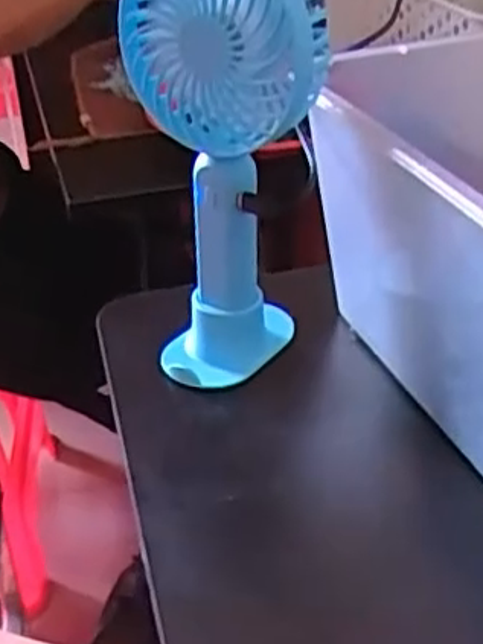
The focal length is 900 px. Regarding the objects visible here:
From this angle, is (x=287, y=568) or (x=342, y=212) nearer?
(x=287, y=568)

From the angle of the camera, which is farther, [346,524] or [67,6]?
[67,6]

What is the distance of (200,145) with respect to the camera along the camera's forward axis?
1.415 feet

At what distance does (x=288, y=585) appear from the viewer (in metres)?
0.379

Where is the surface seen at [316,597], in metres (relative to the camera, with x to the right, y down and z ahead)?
(0.030, 0.113, 0.372)

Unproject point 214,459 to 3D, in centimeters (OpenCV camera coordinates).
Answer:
(-1.3, 6.6, 43.5)

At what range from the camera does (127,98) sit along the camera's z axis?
845mm

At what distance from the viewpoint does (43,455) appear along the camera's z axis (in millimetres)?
1528

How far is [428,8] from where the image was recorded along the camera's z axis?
749 millimetres

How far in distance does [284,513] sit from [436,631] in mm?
87

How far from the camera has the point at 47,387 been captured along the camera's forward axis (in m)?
1.075

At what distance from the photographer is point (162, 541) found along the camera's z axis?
1.295 ft

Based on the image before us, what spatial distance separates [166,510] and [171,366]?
9.4cm

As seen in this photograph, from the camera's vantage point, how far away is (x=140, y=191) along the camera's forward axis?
27.43 inches

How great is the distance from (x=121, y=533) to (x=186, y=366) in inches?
42.04

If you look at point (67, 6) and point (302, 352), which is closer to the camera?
point (302, 352)

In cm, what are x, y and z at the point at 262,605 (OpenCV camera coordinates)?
(0.9, 11.6, 36.8)

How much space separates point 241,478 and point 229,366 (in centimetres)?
7.5

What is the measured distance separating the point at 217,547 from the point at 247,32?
222mm

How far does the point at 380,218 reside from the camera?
1.593 feet

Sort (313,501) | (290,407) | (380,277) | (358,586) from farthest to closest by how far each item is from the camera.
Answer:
1. (380,277)
2. (290,407)
3. (313,501)
4. (358,586)

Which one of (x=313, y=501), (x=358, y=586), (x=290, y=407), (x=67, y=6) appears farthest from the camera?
(x=67, y=6)

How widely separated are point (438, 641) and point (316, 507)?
8.6 cm
